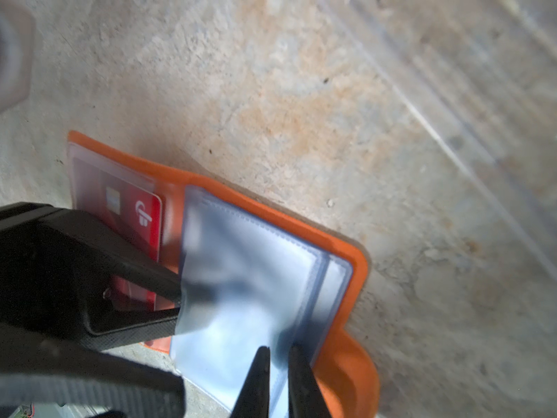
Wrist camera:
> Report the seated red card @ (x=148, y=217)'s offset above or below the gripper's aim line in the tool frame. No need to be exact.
Up by 5 centimeters.
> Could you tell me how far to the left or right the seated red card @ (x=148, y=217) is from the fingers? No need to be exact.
Left by 5 centimeters.
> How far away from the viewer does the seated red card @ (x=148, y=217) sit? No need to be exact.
About 10 centimeters.
